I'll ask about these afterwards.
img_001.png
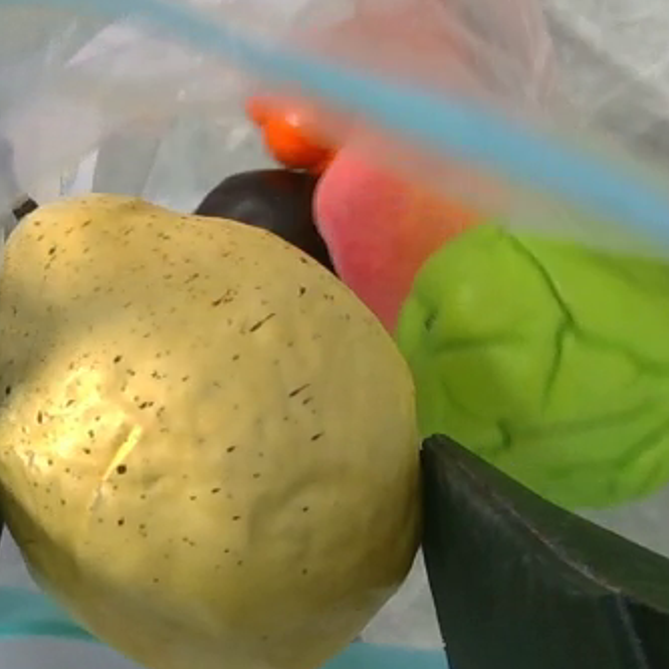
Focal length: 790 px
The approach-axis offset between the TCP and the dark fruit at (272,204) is 14 cm.
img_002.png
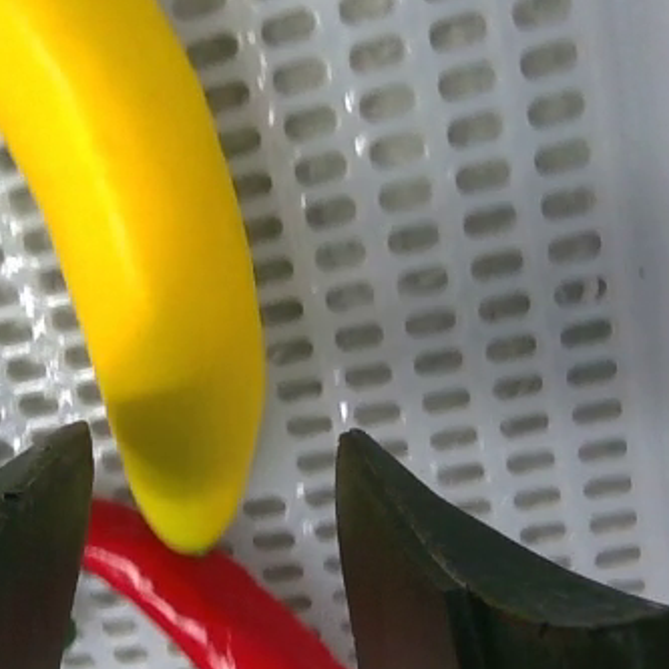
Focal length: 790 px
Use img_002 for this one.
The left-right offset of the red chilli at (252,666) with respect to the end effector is 1 cm right.
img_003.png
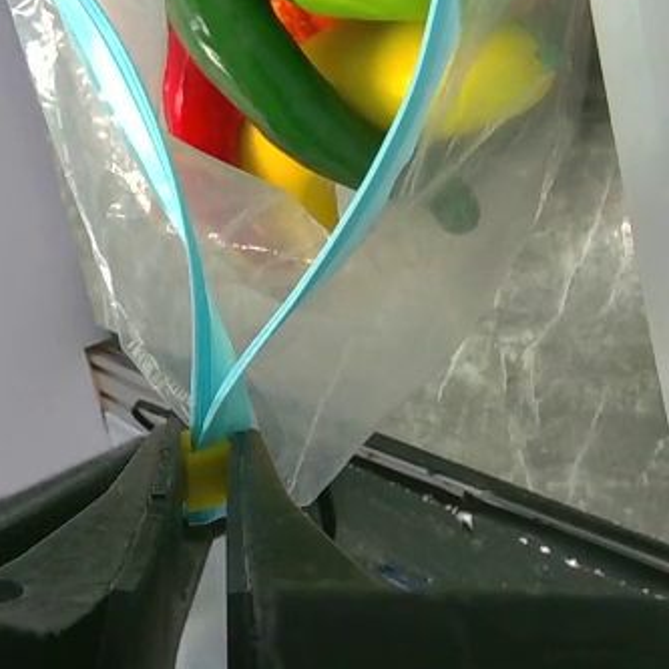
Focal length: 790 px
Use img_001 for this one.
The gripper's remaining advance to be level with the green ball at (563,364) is 3 cm.
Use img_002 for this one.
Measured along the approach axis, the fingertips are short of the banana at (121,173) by 3 cm.
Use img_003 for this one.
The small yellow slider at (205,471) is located 1 cm from the end effector's fingertips.
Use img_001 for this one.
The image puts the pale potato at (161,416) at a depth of 11 cm.
